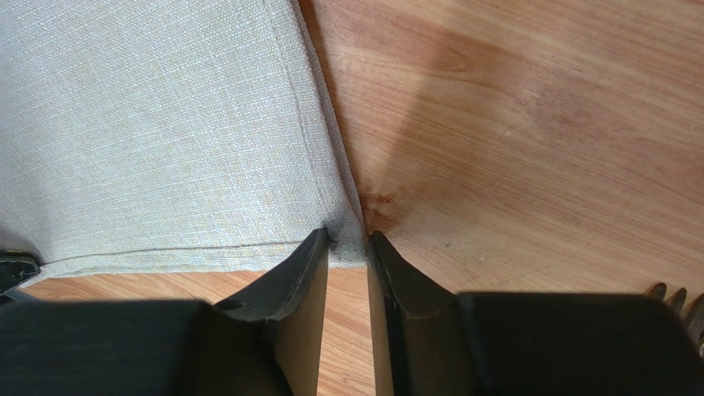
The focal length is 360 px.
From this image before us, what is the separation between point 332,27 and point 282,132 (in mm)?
43

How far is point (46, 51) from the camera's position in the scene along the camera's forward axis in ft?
0.491

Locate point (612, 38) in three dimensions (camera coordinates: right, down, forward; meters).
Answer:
(0.074, -0.044, 0.098)

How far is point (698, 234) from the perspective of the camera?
0.117 metres

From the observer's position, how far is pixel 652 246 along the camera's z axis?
12.4 cm

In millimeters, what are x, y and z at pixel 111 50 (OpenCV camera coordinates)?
(-95, -59, 141)

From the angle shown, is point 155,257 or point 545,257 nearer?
point 545,257

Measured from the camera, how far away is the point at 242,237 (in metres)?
0.172

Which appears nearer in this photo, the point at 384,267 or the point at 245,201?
the point at 384,267

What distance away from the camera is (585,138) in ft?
0.368

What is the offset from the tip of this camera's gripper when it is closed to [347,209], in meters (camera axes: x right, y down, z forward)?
(0.001, -0.012, -0.003)

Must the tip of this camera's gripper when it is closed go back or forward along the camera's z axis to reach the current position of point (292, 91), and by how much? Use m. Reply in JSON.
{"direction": "back", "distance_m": 0.021}

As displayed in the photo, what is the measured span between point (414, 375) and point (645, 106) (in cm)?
10.6

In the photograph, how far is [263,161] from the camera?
0.148 meters

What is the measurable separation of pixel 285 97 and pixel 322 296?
0.240 ft

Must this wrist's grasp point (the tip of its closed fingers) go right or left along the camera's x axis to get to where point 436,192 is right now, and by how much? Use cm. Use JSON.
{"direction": "right", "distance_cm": 3.5}

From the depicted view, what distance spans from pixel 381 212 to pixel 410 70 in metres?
0.058

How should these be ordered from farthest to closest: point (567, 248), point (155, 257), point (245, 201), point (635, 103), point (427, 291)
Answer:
point (155, 257)
point (245, 201)
point (567, 248)
point (635, 103)
point (427, 291)

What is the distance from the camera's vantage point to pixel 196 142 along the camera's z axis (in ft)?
0.502

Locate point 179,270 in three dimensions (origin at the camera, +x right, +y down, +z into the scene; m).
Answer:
(-0.093, 0.041, 0.196)

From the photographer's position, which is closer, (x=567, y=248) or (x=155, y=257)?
(x=567, y=248)

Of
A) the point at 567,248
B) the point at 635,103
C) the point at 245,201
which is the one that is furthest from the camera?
the point at 245,201

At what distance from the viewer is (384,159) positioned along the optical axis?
135mm

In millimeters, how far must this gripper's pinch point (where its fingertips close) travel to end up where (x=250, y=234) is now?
50

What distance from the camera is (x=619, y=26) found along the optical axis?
0.096 metres

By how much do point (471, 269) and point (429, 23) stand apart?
97mm

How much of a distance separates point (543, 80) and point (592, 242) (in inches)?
2.53
